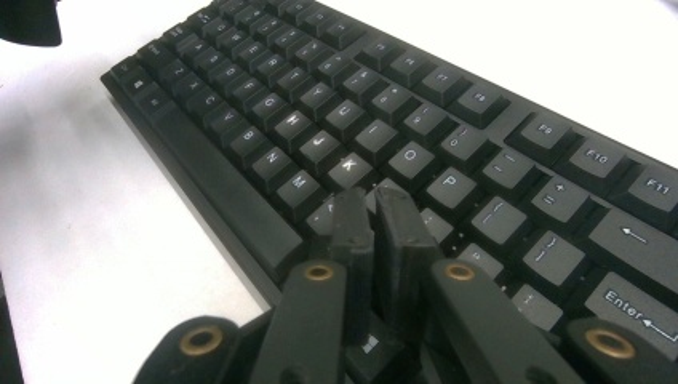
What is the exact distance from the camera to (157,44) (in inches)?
8.50

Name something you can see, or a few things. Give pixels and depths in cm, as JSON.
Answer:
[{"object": "keys", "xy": [394, 96], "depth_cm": 15.2}]

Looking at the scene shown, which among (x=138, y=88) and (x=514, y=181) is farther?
(x=138, y=88)

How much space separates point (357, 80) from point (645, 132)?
0.125m

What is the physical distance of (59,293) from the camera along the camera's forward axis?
0.154 meters

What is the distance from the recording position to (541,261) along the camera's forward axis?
0.343 feet

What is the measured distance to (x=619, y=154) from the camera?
11.7 centimetres

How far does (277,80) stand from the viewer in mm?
179

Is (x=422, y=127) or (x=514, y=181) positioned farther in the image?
(x=422, y=127)

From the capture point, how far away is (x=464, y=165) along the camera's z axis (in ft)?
0.420

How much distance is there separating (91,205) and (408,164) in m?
0.162

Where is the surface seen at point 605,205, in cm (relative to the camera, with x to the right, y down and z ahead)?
(8.7, 0.4, 11.2)

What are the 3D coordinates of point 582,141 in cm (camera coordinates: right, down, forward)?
(8.8, -1.8, 12.4)

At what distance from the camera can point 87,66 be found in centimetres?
25.2

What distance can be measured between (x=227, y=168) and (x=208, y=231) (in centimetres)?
3.1

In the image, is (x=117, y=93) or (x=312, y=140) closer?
(x=312, y=140)

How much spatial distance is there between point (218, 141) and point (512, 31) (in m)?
0.171

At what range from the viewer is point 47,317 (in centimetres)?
14.9
